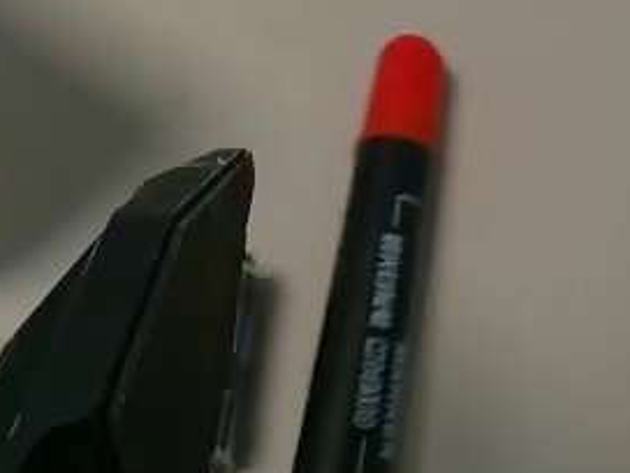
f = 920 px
Distance from camera: which is greater, pixel (158,399) or pixel (334,288)? Pixel (334,288).
Let me know the depth of the marker at (378,295). Around 0.19 m.
need distance the marker at (378,295) to pixel (471,277) Around 0.03 m.
